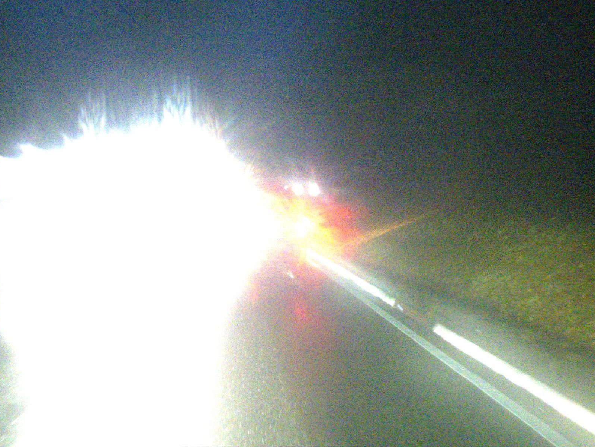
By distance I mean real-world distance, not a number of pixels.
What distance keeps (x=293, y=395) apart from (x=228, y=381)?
2.60ft

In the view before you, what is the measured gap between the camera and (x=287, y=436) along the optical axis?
8261 millimetres

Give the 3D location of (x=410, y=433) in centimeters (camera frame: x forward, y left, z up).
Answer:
(865, -77, -141)

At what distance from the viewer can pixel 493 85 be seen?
122 ft

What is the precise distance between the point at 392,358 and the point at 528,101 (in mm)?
21188

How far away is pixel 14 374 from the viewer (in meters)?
10.7

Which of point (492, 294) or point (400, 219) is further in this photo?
point (400, 219)

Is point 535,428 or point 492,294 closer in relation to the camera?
point 535,428

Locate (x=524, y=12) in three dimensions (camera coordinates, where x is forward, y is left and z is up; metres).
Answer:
(30.77, -5.48, 5.05)

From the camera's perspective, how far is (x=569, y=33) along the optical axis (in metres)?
25.2

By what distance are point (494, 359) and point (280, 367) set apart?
6.36ft

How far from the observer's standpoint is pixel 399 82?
168ft

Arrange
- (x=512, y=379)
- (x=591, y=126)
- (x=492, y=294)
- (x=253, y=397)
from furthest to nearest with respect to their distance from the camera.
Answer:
(x=591, y=126), (x=492, y=294), (x=512, y=379), (x=253, y=397)

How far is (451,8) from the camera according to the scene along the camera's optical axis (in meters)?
38.3

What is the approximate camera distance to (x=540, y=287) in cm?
1736

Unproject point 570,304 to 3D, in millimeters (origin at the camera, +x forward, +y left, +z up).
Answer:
(15288, -3269, -956)

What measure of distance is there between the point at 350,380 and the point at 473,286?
9325 mm

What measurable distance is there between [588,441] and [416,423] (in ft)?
3.98

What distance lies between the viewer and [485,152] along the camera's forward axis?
1438 inches

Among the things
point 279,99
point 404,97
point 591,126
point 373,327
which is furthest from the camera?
point 279,99

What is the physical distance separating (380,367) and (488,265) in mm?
9752

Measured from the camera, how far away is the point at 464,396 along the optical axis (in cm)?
1018

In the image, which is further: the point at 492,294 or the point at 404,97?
the point at 404,97
